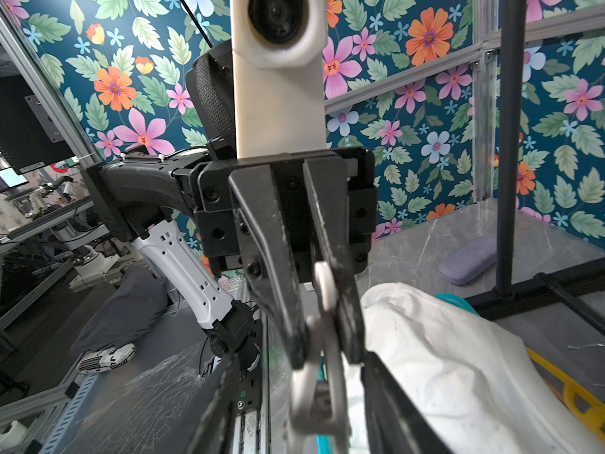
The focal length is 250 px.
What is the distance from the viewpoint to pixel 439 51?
64.6 centimetres

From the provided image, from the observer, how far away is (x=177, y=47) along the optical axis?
0.542 meters

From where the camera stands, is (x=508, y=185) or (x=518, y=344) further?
(x=508, y=185)

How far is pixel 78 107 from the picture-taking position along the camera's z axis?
552 millimetres

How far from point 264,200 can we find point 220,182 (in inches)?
1.27

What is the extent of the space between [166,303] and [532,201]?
3.537 ft

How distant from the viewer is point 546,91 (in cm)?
56.8

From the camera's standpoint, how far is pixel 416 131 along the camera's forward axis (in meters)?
0.737

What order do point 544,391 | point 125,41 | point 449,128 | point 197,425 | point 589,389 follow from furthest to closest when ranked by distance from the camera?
point 449,128 → point 125,41 → point 589,389 → point 544,391 → point 197,425

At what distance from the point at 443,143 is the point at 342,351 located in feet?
2.740

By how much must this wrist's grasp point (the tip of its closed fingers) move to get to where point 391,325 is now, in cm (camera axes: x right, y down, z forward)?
(13.0, 8.3, 27.9)

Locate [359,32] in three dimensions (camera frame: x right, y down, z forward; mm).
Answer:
(134, -426, 596)

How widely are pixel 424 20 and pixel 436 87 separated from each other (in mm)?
154

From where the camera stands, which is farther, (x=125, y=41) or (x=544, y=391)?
(x=125, y=41)

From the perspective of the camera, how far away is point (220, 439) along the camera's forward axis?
0.072 meters

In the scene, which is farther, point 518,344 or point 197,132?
point 197,132

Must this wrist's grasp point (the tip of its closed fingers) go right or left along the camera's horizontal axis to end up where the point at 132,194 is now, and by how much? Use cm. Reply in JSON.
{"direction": "left", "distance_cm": 22.7}

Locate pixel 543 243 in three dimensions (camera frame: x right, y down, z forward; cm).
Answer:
(54.5, 3.5, 59.9)

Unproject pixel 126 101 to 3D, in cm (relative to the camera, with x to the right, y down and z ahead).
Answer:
(-40.4, -27.0, 56.3)

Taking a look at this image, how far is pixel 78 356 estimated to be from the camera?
715mm

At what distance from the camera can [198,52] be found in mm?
551

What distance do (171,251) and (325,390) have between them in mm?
416

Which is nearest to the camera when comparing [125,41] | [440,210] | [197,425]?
[197,425]

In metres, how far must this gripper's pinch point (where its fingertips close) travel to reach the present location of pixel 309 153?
0.096

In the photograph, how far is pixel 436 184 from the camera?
82.6cm

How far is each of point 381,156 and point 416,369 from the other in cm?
56.4

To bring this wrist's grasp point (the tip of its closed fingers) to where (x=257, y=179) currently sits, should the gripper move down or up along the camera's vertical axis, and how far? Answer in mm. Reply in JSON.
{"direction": "up", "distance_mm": 69}
